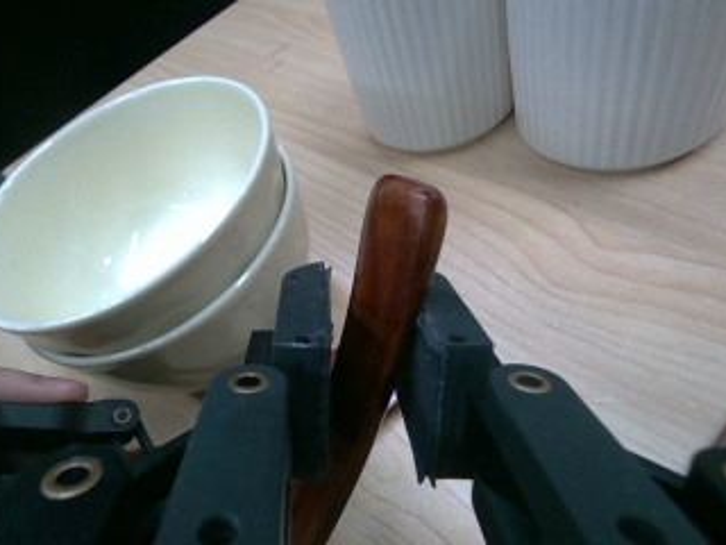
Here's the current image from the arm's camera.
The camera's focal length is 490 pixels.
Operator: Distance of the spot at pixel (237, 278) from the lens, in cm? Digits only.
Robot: 15.2
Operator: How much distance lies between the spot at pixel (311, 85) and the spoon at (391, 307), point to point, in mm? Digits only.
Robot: 298
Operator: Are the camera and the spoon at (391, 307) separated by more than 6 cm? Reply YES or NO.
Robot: YES.
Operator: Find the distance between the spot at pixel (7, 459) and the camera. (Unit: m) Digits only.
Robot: 0.121
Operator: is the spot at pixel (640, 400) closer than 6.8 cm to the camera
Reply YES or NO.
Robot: NO.
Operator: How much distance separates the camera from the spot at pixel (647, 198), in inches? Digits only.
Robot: 8.2
